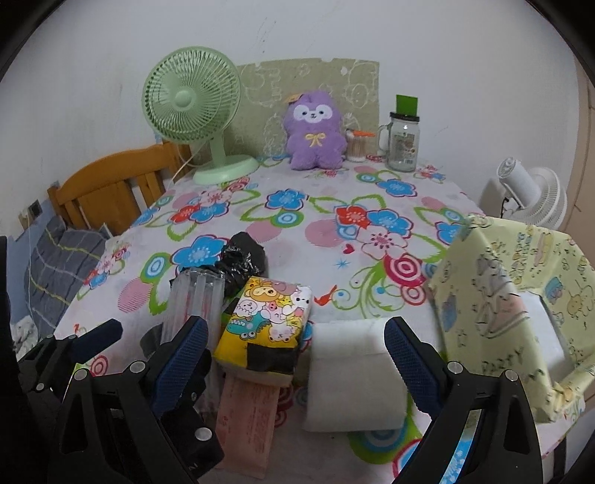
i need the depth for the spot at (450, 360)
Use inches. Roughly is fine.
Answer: 6 in
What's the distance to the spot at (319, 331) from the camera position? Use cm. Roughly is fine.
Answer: 17 cm
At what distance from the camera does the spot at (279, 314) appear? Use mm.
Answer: 158 mm
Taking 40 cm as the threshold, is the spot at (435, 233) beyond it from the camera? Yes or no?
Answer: No
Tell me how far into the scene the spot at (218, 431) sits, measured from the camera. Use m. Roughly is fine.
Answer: 0.12 m
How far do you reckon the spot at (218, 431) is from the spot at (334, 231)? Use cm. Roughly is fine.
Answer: 27 cm
